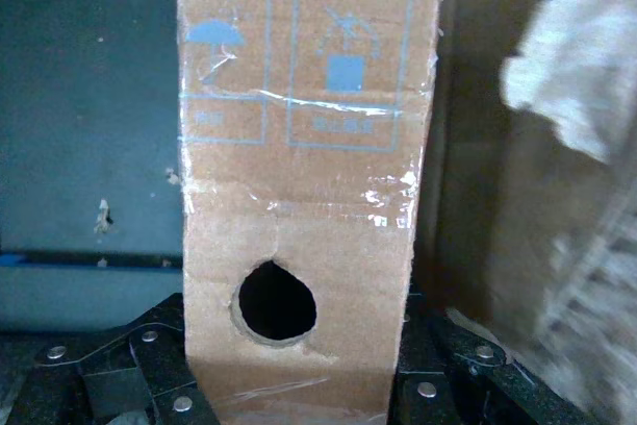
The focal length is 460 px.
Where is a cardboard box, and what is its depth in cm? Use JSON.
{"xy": [308, 72], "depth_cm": 8.5}
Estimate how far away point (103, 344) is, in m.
0.109
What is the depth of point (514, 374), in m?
0.100
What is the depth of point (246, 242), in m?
0.095
